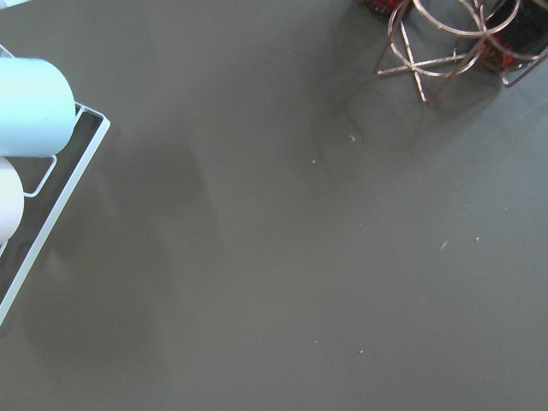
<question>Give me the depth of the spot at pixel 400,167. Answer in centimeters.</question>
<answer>Approx. 40 cm.</answer>
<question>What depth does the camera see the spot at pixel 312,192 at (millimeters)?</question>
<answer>Approx. 393 mm.</answer>
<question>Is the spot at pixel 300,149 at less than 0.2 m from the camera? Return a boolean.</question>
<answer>False</answer>
